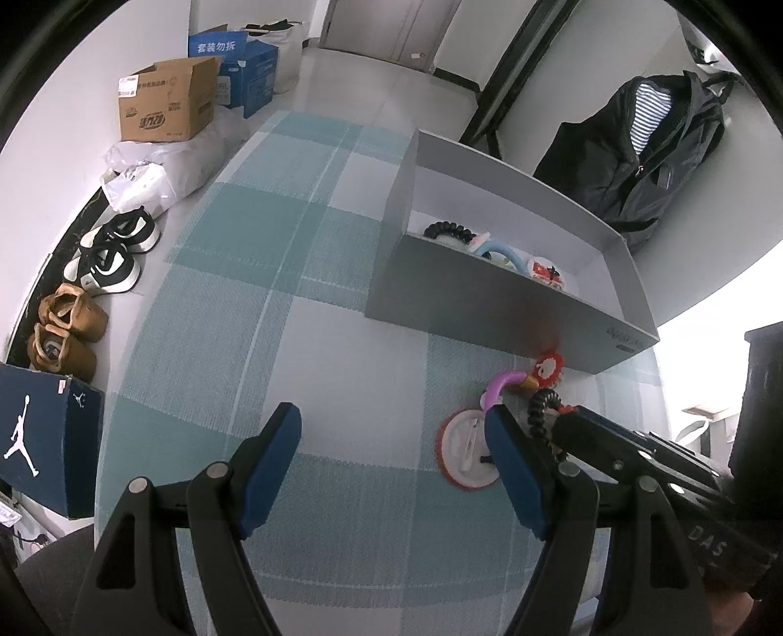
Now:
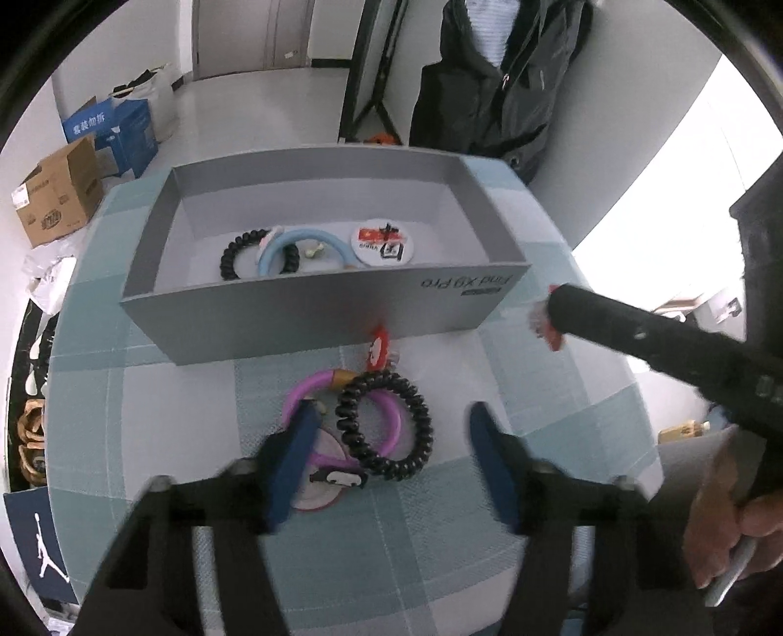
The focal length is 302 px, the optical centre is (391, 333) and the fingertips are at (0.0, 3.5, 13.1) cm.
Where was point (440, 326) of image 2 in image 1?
[580, 364]
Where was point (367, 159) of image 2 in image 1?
[557, 205]
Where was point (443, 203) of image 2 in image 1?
[591, 266]
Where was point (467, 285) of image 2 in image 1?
[624, 341]
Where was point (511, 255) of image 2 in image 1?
[650, 328]
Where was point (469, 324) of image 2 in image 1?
[594, 370]
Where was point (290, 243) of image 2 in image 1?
[488, 251]
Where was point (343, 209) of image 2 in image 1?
[521, 238]
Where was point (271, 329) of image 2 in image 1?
[479, 316]
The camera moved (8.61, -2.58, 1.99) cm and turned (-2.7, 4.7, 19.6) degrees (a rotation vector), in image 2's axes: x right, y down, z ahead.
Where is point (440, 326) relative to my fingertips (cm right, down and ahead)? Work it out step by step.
Match in image 1: (580, 364)
Lens distortion: too large to triangulate
Depth ≈ 16.6 cm
Right of the camera = (x - centre x) * depth / focal length = (440 - 391) * 16.6 / 302 = 2.7 cm
Down from the camera = (y - centre y) * depth / focal length = (326 - 333) * 16.6 / 302 = -0.4 cm
From the fingertips = (right, down, depth) - fingertips = (2.7, -0.4, 16.6) - (0.0, 3.5, 13.1) = (2.7, -3.9, 3.5) cm
Between the fingers? no
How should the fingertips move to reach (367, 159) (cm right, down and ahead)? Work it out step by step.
Match in image 1: (557, 205)
Lens distortion: too large to triangulate
Depth ≈ 15.9 cm
Right of the camera ≈ -1.4 cm
Down from the camera ≈ -10.5 cm
From the fingertips = (right, down, depth) - fingertips = (-1.4, -10.5, 15.9) - (0.0, 3.5, 13.1) = (-1.4, -14.0, 2.8) cm
Between the fingers? no
